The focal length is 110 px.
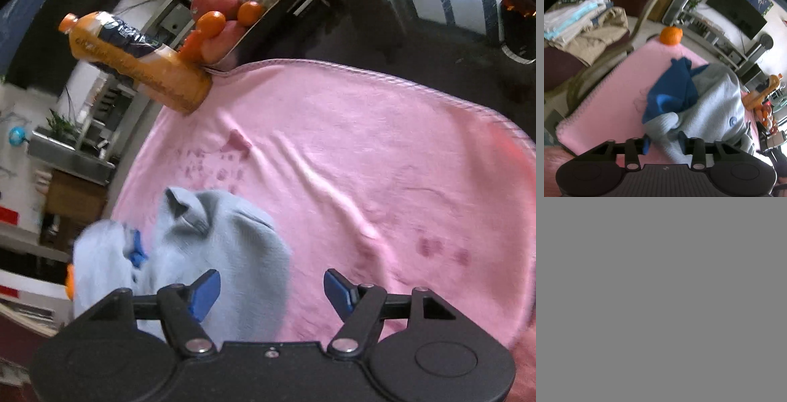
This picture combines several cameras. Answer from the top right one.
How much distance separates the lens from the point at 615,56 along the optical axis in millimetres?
271

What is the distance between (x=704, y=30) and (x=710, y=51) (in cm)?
45.0

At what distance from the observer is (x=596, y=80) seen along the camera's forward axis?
22.0cm

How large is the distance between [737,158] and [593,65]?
28.5 cm

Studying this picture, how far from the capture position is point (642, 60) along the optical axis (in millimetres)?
313

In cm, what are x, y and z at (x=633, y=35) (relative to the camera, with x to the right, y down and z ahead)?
(-12.2, -26.3, 34.4)

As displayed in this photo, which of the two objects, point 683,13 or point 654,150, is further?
point 683,13

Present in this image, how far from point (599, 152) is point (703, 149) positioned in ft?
0.269

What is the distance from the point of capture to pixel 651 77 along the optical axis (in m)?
0.291

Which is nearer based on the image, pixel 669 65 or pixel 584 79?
pixel 584 79

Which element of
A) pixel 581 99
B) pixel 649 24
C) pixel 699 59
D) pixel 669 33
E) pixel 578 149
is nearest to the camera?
pixel 578 149

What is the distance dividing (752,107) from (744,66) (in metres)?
2.001

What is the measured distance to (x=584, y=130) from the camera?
15.3 centimetres

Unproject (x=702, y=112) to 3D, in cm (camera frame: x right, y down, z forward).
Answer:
(5.6, 0.8, 17.4)

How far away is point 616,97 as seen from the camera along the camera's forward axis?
216 mm

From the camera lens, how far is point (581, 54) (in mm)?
161

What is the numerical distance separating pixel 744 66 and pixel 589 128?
2589 mm

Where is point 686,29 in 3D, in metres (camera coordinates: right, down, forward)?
(0.383, -1.510, 1.786)

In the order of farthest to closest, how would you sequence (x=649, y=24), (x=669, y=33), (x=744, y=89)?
(x=744, y=89) > (x=649, y=24) > (x=669, y=33)

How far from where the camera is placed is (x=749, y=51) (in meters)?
1.689

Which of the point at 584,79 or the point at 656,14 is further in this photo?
the point at 656,14

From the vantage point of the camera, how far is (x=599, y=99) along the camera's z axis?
0.195 meters

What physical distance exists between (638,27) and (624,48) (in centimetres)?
11.4
